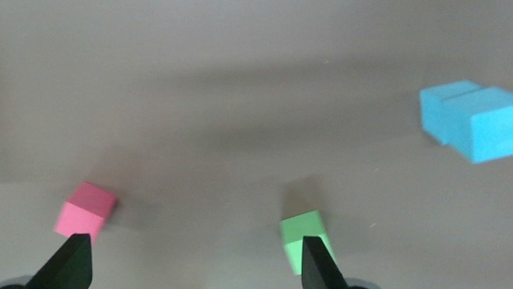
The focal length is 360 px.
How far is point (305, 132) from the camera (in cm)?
52.8
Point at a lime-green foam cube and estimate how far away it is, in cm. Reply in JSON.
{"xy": [306, 224], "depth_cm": 54.6}
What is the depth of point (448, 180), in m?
0.541
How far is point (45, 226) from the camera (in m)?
0.606
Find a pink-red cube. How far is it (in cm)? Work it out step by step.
Location: (87, 210)
Edges: (64, 203), (104, 222)
Size in the image = sqrt((104 - 64)**2 + (222 - 203)**2) = 44 px
Physical size ~ 6.4 cm
Depth = focal length * physical size / size in the image = 360 * 6.4 / 44 = 52.4 cm
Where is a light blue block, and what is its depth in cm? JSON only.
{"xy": [479, 115], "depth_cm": 39.0}
